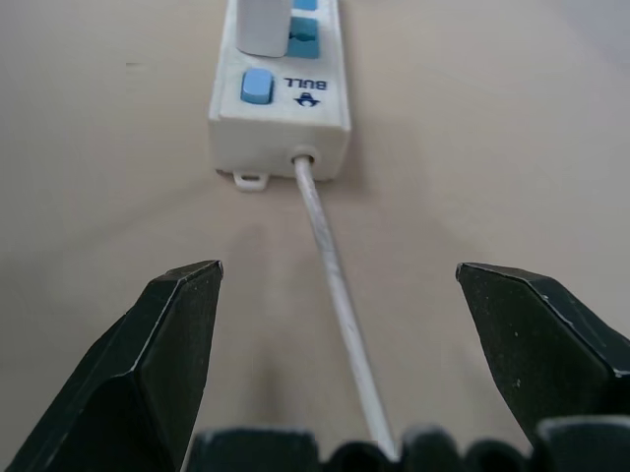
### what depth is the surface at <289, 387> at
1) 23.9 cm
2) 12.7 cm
2

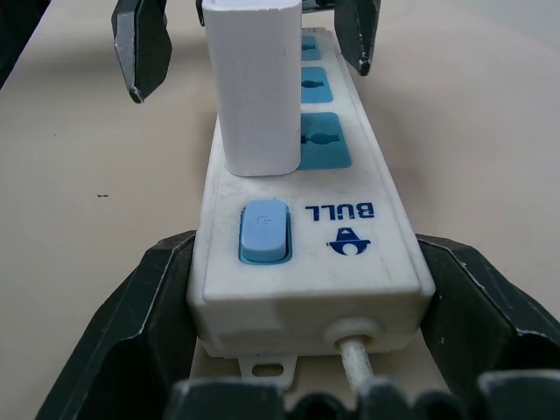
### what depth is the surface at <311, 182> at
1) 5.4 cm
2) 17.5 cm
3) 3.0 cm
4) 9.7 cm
4

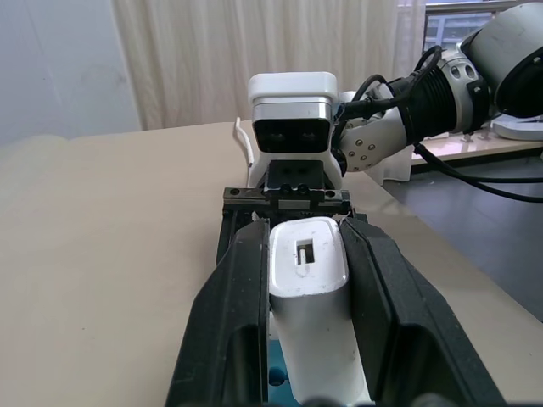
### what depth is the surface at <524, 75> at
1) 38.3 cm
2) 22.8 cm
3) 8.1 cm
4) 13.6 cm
2

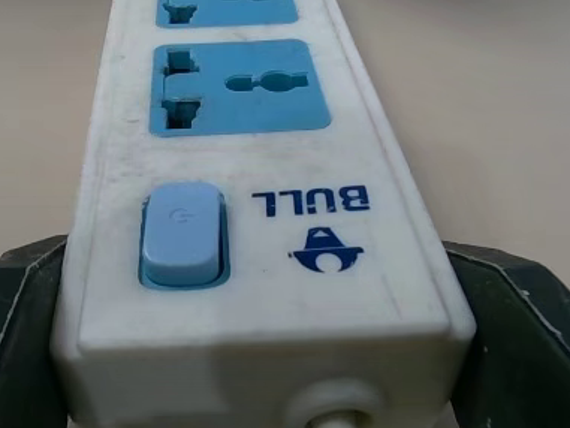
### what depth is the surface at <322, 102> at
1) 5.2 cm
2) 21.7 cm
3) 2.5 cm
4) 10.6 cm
4

